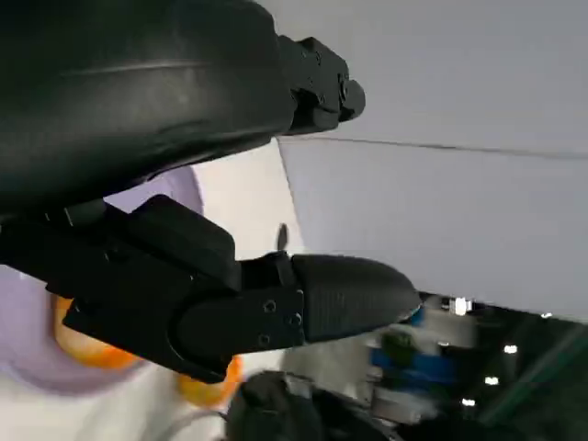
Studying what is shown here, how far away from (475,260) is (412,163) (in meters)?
0.213

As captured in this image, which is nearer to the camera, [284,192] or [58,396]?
[58,396]

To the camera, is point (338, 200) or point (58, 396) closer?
point (58, 396)

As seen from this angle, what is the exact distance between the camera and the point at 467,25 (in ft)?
1.179

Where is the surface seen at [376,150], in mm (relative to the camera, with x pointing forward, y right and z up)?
(501, 107, 100)

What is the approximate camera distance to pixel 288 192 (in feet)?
2.047

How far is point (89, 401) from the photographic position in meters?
0.260

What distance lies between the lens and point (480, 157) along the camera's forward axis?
1.501 ft

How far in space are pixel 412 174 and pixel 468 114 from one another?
0.367 ft

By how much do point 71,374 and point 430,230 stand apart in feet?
1.636

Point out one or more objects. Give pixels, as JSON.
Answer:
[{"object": "bread", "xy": [87, 344]}, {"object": "plate", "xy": [175, 193]}]

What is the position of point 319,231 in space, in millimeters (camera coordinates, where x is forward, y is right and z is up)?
(667, 37, -18)

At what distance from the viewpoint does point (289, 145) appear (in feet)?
1.801

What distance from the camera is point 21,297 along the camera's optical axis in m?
0.210

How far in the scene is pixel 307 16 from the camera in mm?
404

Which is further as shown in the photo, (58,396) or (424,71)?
(424,71)

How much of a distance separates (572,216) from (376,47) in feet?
1.121

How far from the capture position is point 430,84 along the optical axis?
412mm
